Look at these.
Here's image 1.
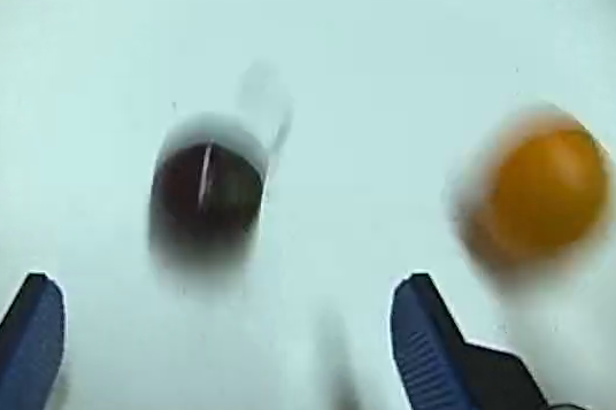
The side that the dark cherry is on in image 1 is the left.
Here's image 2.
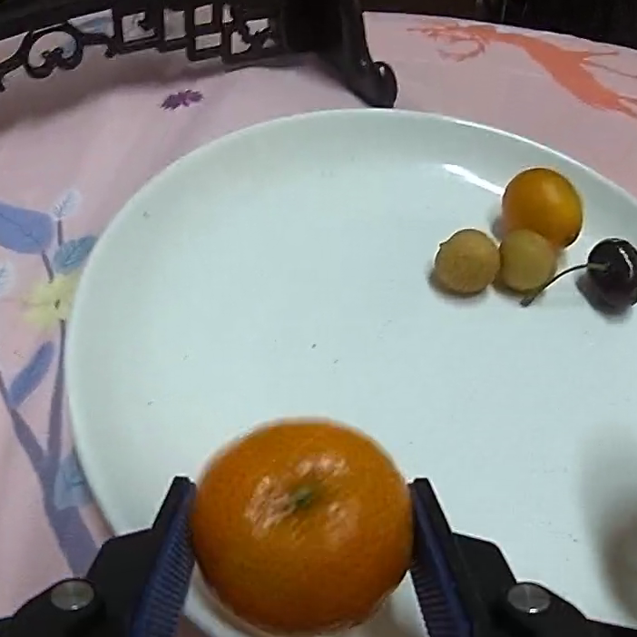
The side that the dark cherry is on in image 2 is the right.
